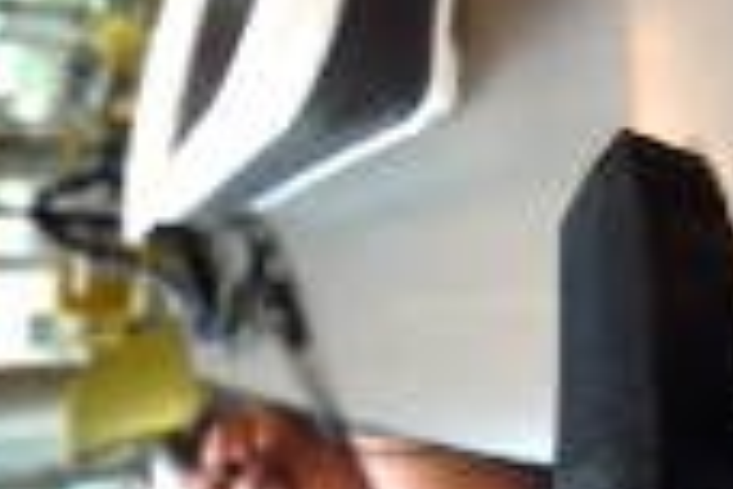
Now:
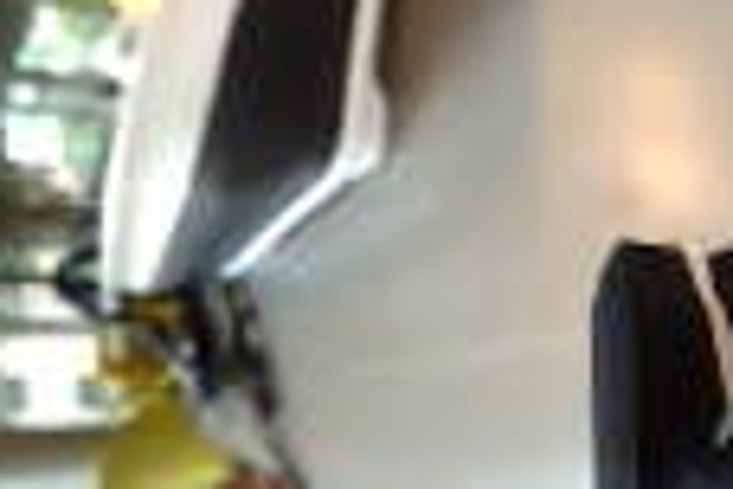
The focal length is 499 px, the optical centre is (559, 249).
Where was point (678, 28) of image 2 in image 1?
out of view
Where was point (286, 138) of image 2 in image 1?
[365, 70]
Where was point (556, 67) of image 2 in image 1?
[630, 34]
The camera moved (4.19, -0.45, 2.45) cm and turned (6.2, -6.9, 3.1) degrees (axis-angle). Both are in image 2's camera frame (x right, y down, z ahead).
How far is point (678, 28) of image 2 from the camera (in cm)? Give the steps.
In image 1: out of view, so can't triangulate
Depth by eye ≈ 11.8 cm
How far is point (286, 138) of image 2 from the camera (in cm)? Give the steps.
In image 1: (365, 70)
Lens distortion: too large to triangulate
Depth by eye ≈ 15.5 cm
